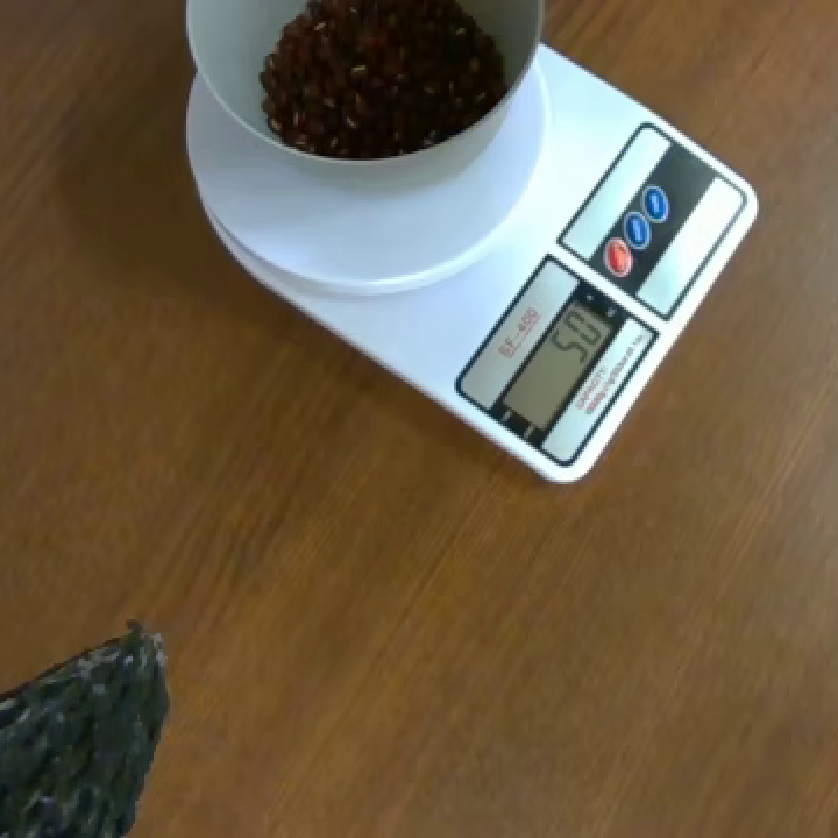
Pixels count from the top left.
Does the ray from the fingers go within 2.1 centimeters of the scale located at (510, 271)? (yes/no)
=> yes
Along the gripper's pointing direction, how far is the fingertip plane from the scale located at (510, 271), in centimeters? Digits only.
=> 22.7
